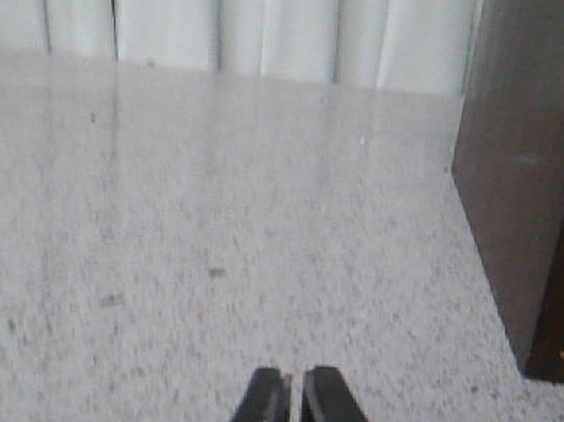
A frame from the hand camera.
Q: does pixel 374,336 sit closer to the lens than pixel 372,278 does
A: Yes.
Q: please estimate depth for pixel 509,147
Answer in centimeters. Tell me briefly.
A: 34 centimeters or so.
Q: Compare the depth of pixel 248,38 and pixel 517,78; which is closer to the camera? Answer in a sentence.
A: That would be pixel 517,78.
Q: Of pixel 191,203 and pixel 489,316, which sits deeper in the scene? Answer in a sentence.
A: Pixel 191,203 is the farther one.
